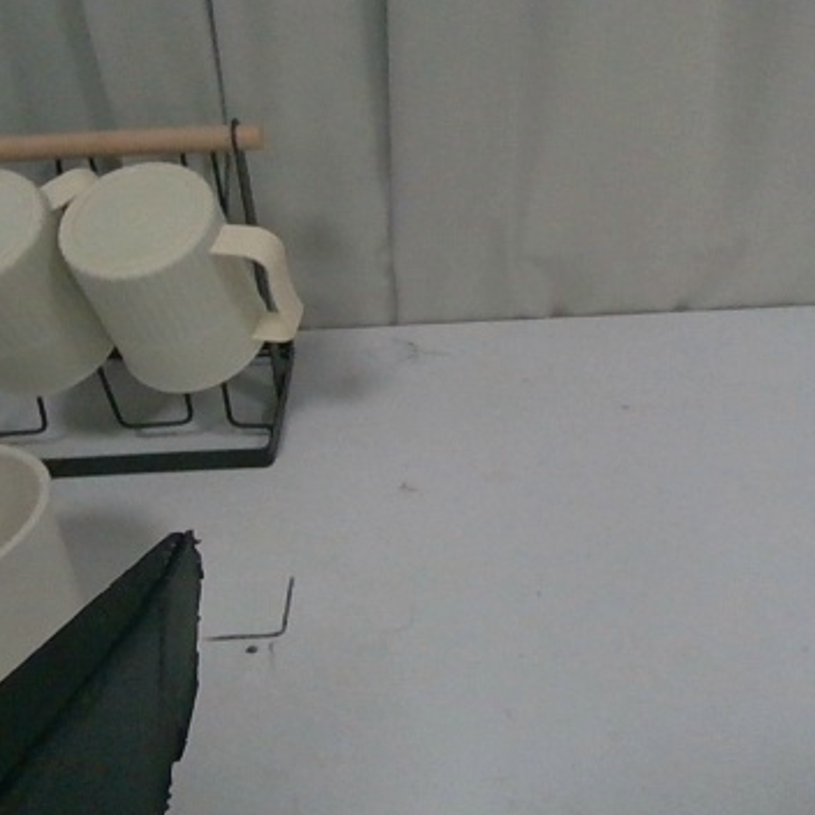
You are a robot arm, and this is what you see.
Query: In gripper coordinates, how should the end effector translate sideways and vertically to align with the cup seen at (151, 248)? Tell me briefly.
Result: The gripper should go 152 millimetres left and 109 millimetres down.
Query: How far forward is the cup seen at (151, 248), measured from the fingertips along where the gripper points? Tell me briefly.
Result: 307 millimetres more.
